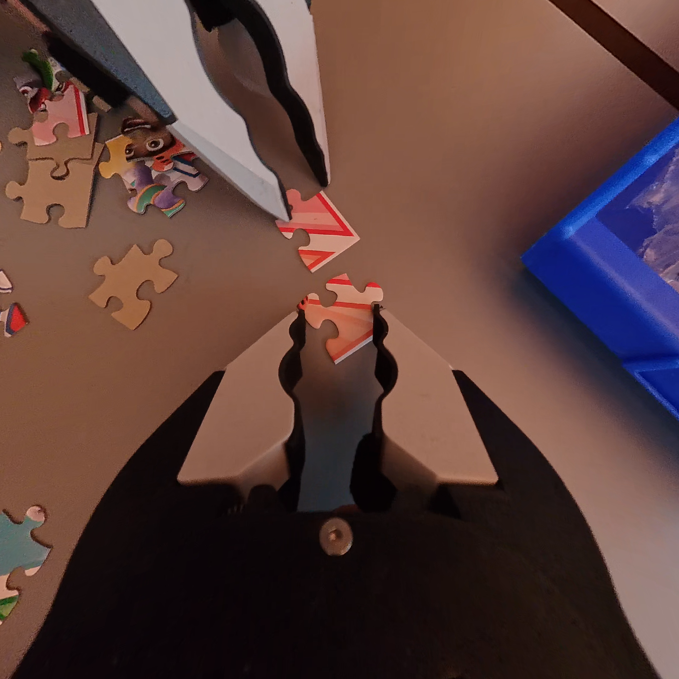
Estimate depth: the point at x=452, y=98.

Close to 6.8 inches.

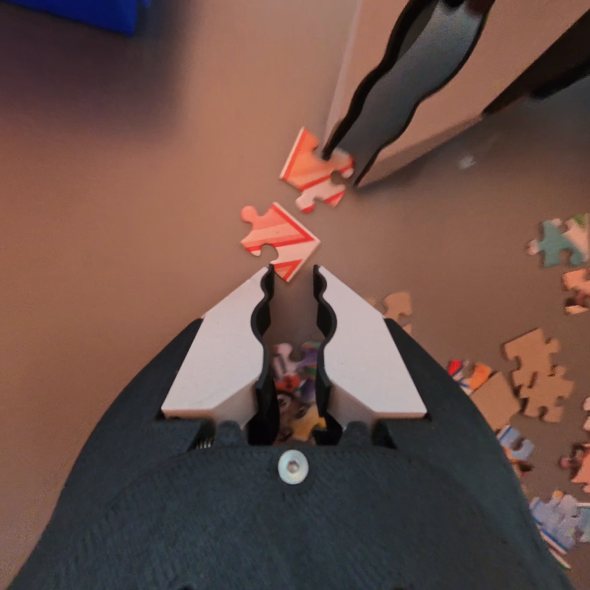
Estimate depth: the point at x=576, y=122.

Close to 7.0 inches.

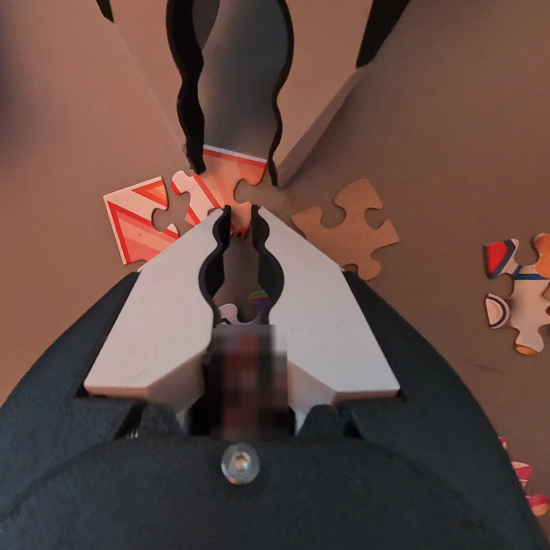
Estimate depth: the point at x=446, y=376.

Close to 2.9 inches.

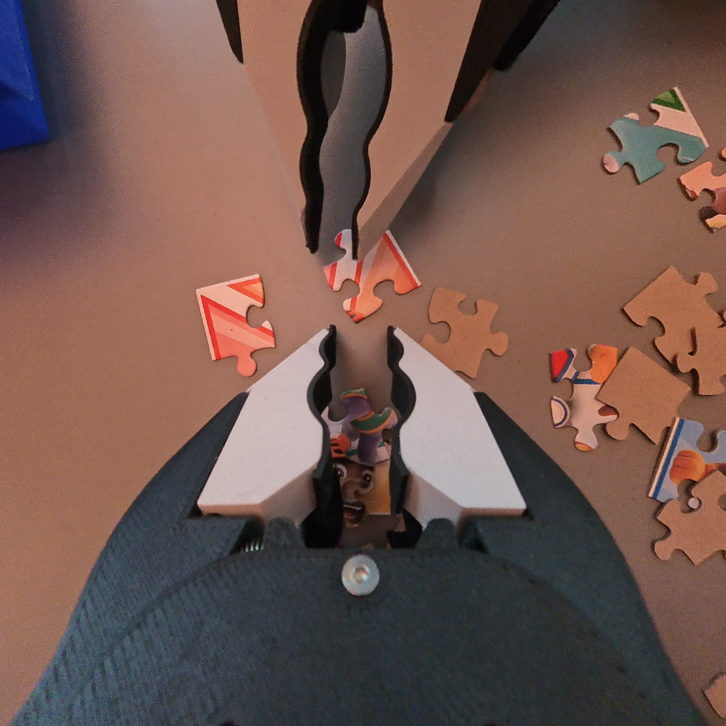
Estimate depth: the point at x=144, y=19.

Close to 6.1 inches.

